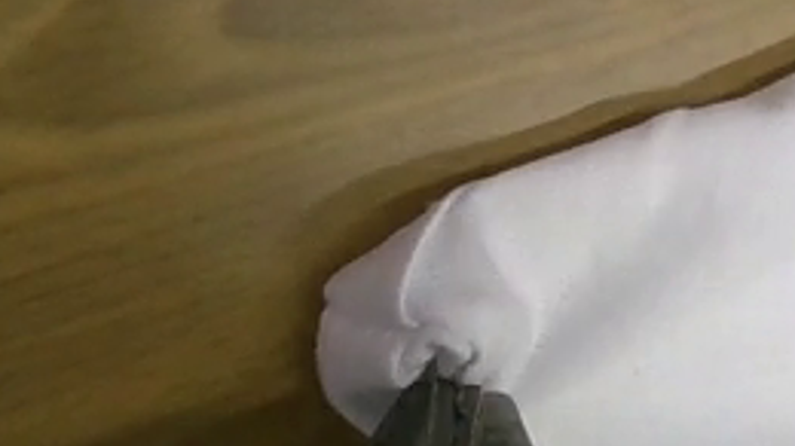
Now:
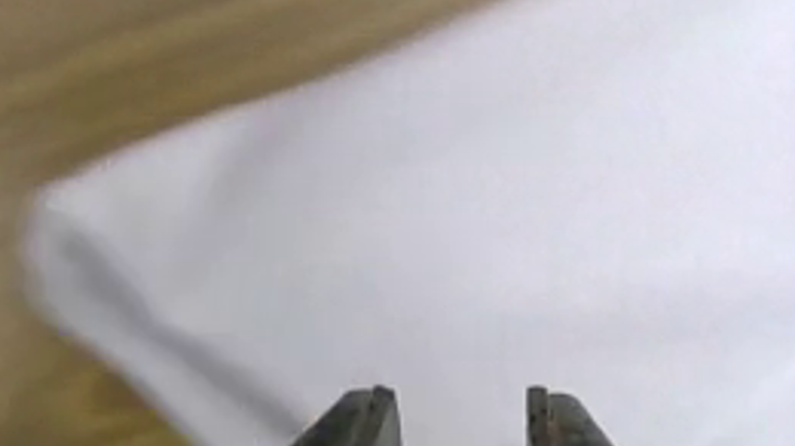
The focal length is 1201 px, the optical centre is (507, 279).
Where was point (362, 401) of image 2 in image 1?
on the gripper
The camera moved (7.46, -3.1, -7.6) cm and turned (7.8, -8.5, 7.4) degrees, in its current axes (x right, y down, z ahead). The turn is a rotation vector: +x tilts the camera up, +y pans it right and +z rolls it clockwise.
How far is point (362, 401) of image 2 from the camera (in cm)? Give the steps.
In image 1: it moves with the camera, so can't triangulate
Depth ~ 13.6 cm
